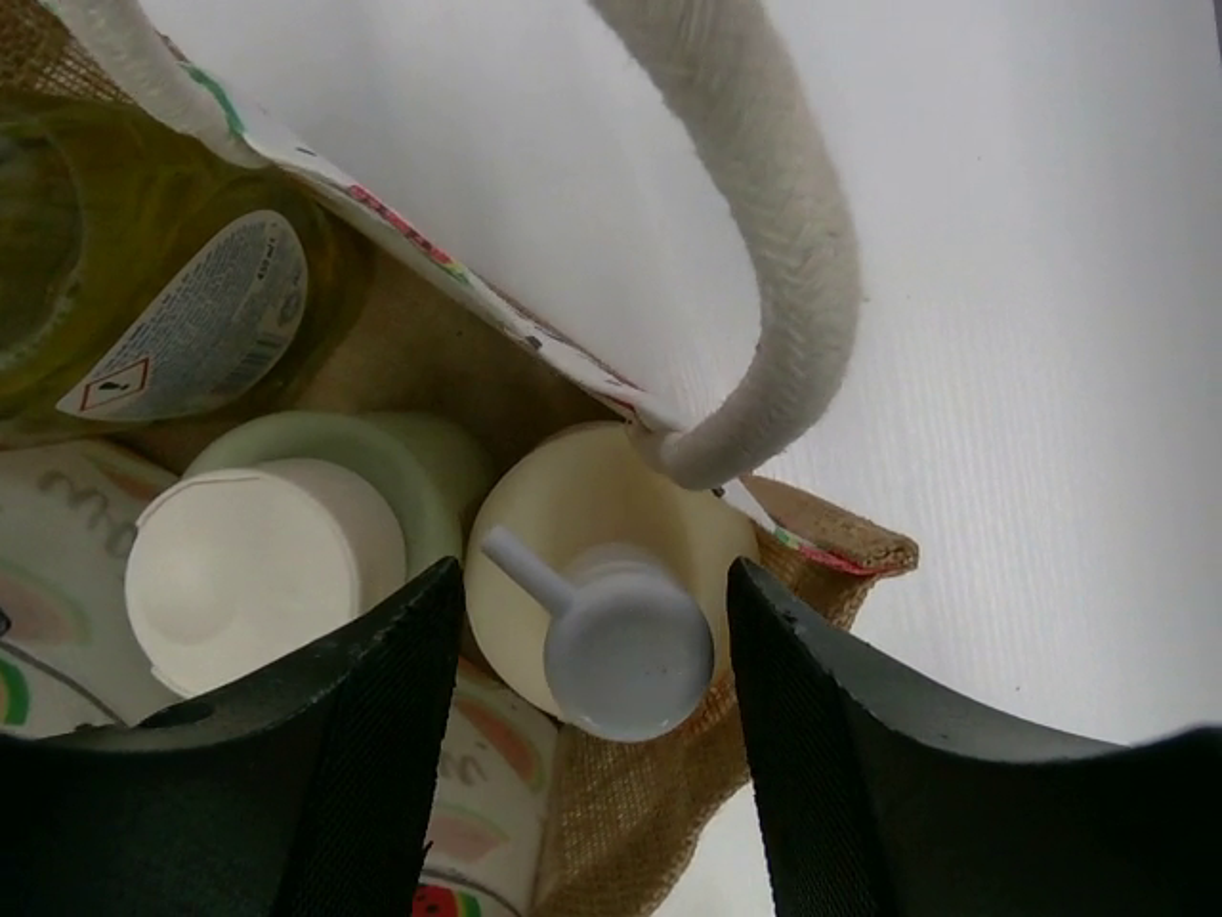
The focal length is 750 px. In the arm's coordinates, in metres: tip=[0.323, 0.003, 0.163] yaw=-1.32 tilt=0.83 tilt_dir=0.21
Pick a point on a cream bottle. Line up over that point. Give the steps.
Cream bottle: at (600, 562)
Spot straight below the gripper: (592, 566)
Gap right in the picture: about 0.002 m
Gap up in the picture: about 0.003 m
Picture right, in the arm's axes = (cos(yaw), sin(yaw)) = (cos(-1.32), sin(-1.32)) = (0.248, -0.969)
Picture up, in the arm's axes = (-sin(yaw), cos(yaw)) = (0.969, 0.248)
Move = gap right * picture right + gap up * picture up = 0.002 * (0.248, -0.969) + 0.003 * (0.969, 0.248) = (0.003, -0.001) m
Target = tip + move = (0.323, 0.003) + (0.003, -0.001) = (0.326, 0.002) m
Length of the move = sqrt(0.003^2 + (-0.001)^2) = 0.003 m
Already lined up (within 0.02 m)? 0.003 < 0.02, so yes
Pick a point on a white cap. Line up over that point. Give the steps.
White cap: at (260, 558)
Spot straight below the gripper: (592, 566)
Gap right in the picture: about -0.063 m
Gap up in the picture: about 0.003 m
Picture right, in the arm's axes = (cos(yaw), sin(yaw)) = (cos(-1.32), sin(-1.32)) = (0.248, -0.969)
Picture up, in the arm's axes = (-sin(yaw), cos(yaw)) = (0.969, 0.248)
Move = gap right * picture right + gap up * picture up = -0.063 * (0.248, -0.969) + 0.003 * (0.969, 0.248) = (-0.013, 0.062) m
Target = tip + move = (0.323, 0.003) + (-0.013, 0.062) = (0.310, 0.065) m
Length of the move = sqrt((-0.013)^2 + 0.062^2) = 0.063 m
Already lined up (within 0.02 m)? 0.063 >= 0.02, so no
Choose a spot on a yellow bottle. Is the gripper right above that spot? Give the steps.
Yellow bottle: at (176, 281)
Spot straight below the gripper: (592, 566)
Gap right in the picture: about -0.094 m
Gap up in the picture: about 0.061 m
Picture right, in the arm's axes = (cos(yaw), sin(yaw)) = (cos(-1.32), sin(-1.32)) = (0.248, -0.969)
Picture up, in the arm's axes = (-sin(yaw), cos(yaw)) = (0.969, 0.248)
Move = gap right * picture right + gap up * picture up = -0.094 * (0.248, -0.969) + 0.061 * (0.969, 0.248) = (0.036, 0.106) m
Target = tip + move = (0.323, 0.003) + (0.036, 0.106) = (0.359, 0.109) m
Length of the move = sqrt(0.036^2 + 0.106^2) = 0.112 m
Lined up (within 0.02 m)? 0.112 >= 0.02, so no
